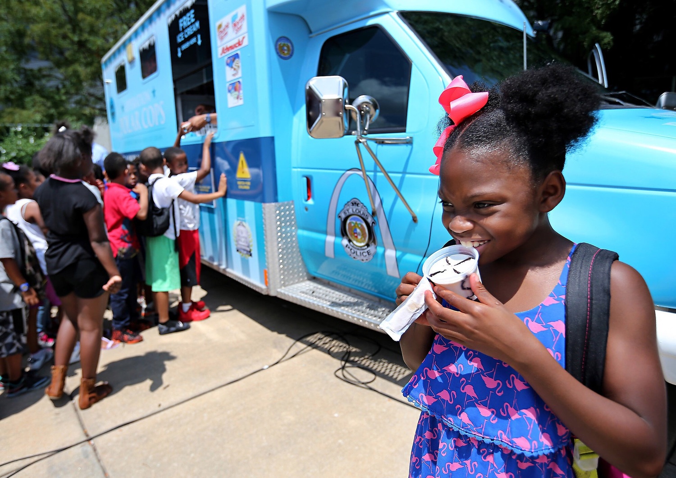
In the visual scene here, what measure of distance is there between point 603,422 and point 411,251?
2.10 meters

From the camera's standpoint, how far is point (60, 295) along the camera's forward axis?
10.2ft

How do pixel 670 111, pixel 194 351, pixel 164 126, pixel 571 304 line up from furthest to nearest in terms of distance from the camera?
pixel 164 126
pixel 194 351
pixel 670 111
pixel 571 304

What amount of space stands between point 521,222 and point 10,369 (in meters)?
3.86

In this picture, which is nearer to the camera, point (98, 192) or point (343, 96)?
point (343, 96)

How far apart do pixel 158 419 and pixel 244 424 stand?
1.99ft

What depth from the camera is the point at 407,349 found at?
1277mm

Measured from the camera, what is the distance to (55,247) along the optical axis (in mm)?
3020

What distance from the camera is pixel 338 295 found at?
3.67 m

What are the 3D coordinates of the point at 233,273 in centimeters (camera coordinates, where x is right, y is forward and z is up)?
(-103, 458, -34)

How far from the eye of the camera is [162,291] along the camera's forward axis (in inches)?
178

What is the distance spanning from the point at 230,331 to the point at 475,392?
366 cm

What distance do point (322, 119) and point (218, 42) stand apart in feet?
6.80

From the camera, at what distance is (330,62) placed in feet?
11.7

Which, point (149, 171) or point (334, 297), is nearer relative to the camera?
point (334, 297)

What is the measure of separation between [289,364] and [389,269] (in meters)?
1.20

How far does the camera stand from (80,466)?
2.64 metres

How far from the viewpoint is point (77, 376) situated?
148 inches

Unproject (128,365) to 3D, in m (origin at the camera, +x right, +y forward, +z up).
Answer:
(-1.75, 3.87, -1.06)

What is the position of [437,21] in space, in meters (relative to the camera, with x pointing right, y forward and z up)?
(0.65, 3.04, 1.42)

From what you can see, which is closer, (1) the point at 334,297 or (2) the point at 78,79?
(1) the point at 334,297

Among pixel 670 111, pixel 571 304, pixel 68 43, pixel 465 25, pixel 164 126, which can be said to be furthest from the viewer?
pixel 68 43

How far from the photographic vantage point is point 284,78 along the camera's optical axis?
12.2 ft
